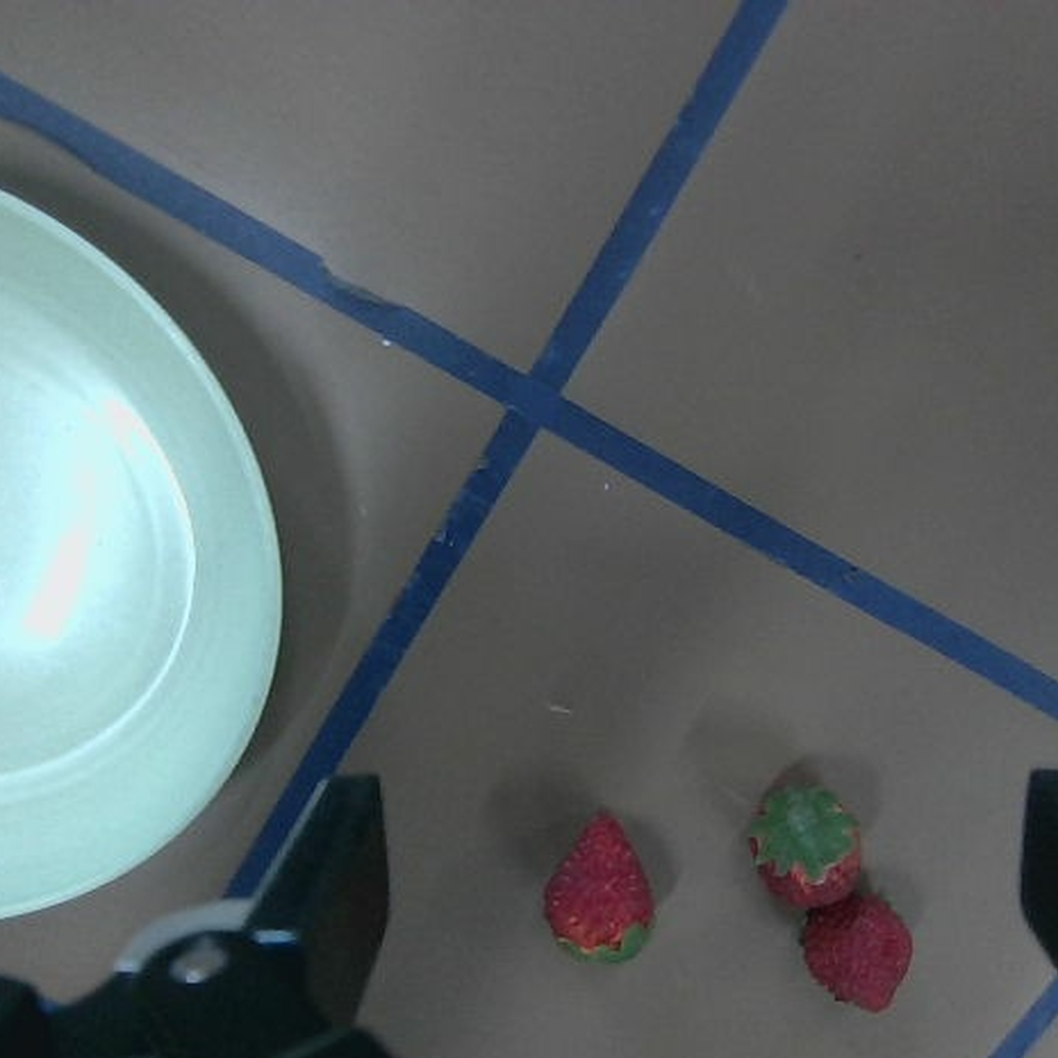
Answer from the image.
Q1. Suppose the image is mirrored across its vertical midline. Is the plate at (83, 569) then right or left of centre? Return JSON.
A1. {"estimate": "right"}

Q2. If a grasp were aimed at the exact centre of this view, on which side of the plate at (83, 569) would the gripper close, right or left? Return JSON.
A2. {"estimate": "right"}

